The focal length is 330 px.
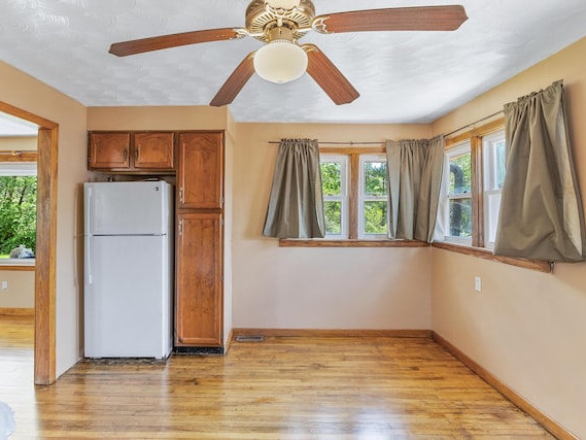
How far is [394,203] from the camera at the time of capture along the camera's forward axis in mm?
3696

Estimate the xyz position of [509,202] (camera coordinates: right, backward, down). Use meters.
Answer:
(1.48, -2.30, -0.12)

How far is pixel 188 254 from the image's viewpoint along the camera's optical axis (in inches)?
126

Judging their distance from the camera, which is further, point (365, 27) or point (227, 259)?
point (227, 259)

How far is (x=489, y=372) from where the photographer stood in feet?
9.09

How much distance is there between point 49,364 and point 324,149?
3.29 meters

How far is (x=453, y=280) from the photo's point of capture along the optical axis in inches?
132

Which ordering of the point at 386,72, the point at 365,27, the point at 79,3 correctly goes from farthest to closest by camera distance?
1. the point at 386,72
2. the point at 79,3
3. the point at 365,27

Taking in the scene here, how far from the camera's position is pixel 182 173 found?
3189mm

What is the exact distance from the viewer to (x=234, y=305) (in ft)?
12.3

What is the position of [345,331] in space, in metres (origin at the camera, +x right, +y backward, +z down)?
(0.59, -3.78, 1.26)

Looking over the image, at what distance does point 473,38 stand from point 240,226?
2702mm

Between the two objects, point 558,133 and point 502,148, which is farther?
point 502,148

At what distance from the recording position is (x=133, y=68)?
233 centimetres

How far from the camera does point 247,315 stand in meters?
3.77

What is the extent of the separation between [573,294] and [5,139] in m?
6.28

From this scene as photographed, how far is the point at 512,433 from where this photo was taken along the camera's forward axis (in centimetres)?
214

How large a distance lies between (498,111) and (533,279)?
1.31 meters

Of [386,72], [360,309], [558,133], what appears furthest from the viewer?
[360,309]

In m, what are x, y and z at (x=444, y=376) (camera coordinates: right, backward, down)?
(1.30, -2.87, 1.34)

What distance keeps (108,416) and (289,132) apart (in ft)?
10.0

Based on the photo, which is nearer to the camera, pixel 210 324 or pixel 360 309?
pixel 210 324

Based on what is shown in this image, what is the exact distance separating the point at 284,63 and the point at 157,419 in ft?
7.67
